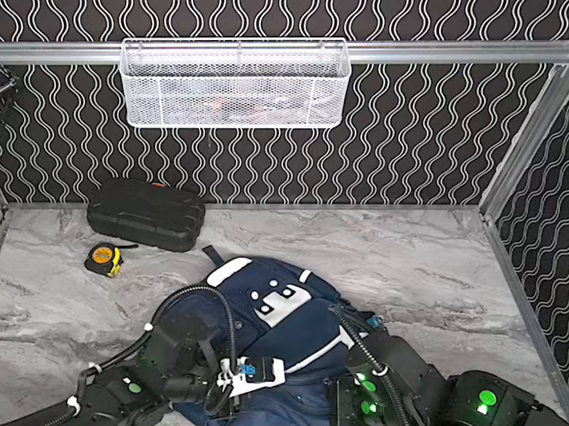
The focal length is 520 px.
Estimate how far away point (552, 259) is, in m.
1.029
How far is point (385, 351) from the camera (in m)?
0.534
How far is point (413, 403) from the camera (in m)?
0.520
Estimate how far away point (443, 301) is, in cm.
106.0
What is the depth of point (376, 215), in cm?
121.5
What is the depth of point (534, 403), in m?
0.491
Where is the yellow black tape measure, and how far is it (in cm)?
(106, 259), 108.9 cm
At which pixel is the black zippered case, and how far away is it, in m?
(170, 216), 1.126 m
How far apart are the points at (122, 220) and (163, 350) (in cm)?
55.2
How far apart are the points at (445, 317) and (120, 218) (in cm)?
70.6
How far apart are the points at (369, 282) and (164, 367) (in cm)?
60.1
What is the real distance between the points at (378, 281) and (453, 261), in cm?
19.5
